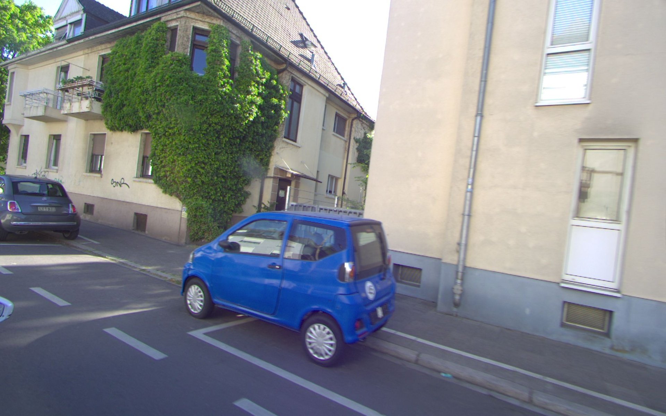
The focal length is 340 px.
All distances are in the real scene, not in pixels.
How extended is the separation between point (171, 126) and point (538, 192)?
31.1 ft

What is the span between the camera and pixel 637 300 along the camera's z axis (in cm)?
482

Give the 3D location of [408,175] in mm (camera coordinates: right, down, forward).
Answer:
(1573, -846, 7274)

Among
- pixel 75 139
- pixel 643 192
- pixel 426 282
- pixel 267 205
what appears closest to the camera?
pixel 643 192

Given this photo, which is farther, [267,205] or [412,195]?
[267,205]

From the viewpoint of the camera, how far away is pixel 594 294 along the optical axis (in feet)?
16.6

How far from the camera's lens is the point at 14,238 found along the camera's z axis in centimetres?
854

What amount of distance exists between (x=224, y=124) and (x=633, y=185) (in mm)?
9903

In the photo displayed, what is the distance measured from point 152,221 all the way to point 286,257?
9.13 metres

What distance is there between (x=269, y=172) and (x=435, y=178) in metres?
7.72

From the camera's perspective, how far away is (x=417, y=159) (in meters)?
7.17

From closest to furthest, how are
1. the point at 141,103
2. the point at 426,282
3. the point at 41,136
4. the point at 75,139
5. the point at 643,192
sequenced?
the point at 643,192
the point at 426,282
the point at 141,103
the point at 75,139
the point at 41,136

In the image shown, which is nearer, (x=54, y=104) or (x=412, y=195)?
(x=412, y=195)

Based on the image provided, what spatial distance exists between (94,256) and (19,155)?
15.1 m

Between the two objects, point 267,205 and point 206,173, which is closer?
point 206,173

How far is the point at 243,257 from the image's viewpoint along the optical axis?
4.11 meters

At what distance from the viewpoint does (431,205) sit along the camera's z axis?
702 centimetres

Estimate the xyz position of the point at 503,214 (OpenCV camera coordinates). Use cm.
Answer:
(284, -5, 577)

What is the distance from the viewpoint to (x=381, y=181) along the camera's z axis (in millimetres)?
7579

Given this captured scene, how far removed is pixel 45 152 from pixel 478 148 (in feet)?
61.5

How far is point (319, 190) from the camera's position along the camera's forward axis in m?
16.7

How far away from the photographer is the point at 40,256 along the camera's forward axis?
6911 millimetres

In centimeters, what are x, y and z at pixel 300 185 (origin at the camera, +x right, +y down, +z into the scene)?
(-146, -130, 1476)
